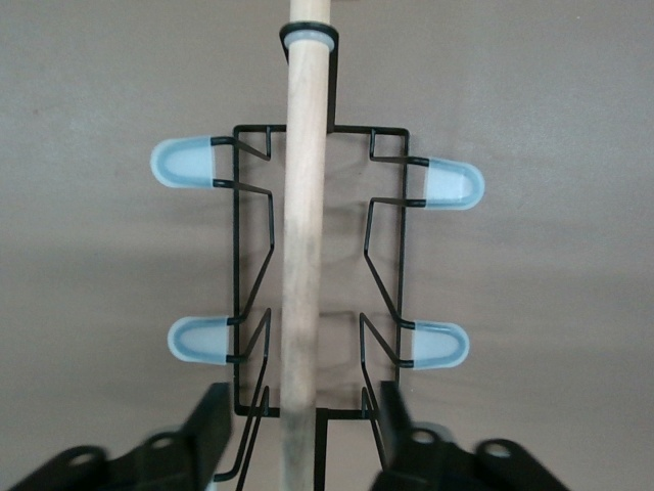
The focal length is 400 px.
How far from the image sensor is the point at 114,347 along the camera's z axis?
32.0cm

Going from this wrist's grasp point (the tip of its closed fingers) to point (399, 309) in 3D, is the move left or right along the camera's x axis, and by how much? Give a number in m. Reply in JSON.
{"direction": "right", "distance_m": 0.065}

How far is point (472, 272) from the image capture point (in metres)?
0.311

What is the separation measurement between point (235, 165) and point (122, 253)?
11.5 centimetres

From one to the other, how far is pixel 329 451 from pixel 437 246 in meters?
0.192

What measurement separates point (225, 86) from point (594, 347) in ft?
1.168

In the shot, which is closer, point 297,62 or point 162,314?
point 297,62

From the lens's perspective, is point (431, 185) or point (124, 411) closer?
point (431, 185)

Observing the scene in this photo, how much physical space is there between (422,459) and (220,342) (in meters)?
0.093

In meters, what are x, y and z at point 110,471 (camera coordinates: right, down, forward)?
(-0.060, 0.060, 0.107)

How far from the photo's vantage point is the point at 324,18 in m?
0.130

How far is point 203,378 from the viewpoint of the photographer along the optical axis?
323mm

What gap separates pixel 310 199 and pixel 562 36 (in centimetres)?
27.5

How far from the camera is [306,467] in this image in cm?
15.2

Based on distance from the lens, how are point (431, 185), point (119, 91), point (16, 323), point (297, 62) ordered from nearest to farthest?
point (297, 62)
point (431, 185)
point (119, 91)
point (16, 323)

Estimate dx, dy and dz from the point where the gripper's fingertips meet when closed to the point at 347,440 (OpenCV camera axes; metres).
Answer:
(0.025, 0.096, 0.164)

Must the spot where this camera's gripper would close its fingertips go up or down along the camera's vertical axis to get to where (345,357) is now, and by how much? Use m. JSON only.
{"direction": "down", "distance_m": 0.025}

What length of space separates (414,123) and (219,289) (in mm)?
199

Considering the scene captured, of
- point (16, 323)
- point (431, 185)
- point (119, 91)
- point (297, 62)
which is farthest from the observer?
point (16, 323)

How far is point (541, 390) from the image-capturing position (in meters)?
0.322

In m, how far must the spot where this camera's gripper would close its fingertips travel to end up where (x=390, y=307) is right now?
0.163

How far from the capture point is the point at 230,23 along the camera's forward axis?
29.2 cm

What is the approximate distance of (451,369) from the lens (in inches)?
12.62

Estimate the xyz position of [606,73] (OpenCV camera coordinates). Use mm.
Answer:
(207, -132, 294)

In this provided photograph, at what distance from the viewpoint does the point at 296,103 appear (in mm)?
132

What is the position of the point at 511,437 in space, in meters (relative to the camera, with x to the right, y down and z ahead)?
(0.151, 0.156, 0.327)

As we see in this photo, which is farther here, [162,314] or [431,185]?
[162,314]
